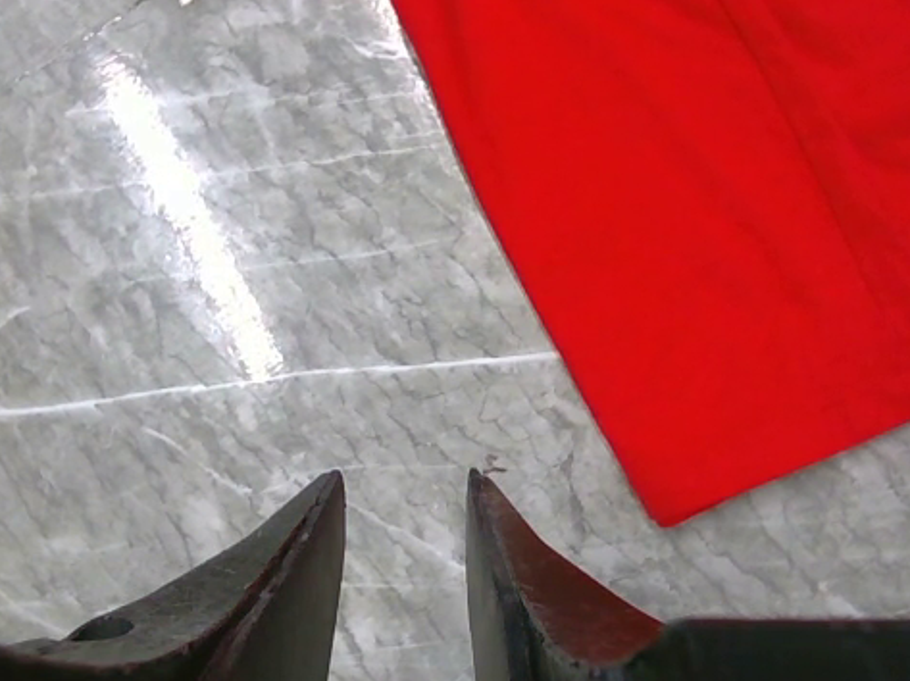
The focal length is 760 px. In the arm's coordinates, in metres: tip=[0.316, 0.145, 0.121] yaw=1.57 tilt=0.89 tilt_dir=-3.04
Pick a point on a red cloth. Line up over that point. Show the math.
Red cloth: pixel (745, 154)
Spot straight below the gripper: (458, 455)
Offset right in the picture ≈ 0.094 m
Offset up in the picture ≈ 0.097 m
Picture right, in the arm's axes = (cos(yaw), sin(yaw)) = (cos(1.57), sin(1.57)) = (0.001, 1.000)
Picture up, in the arm's axes = (-sin(yaw), cos(yaw)) = (-1.000, 0.001)
Move = offset right × picture right + offset up × picture up = 0.094 × (0.001, 1.000) + 0.097 × (-1.000, 0.001) = (-0.097, 0.094) m
Target = tip + move = (0.316, 0.145) + (-0.097, 0.094) = (0.219, 0.239) m
Distance to move = √((-0.097)² + 0.094²) = 0.135 m
Already lined up (within 0.02 m)? 0.135 ≥ 0.02, so no
